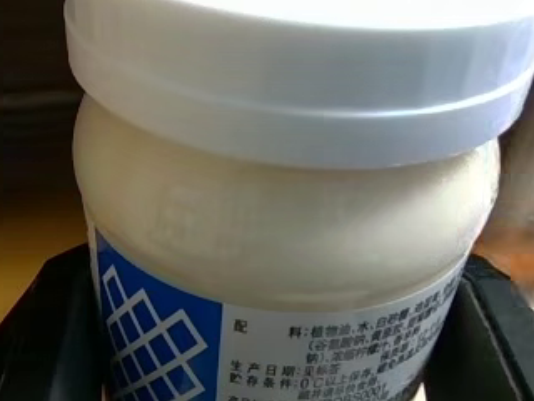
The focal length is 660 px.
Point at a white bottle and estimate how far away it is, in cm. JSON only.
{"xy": [304, 60], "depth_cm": 5.4}
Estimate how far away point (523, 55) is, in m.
0.06
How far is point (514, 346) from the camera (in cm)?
7.4
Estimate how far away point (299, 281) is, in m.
0.07
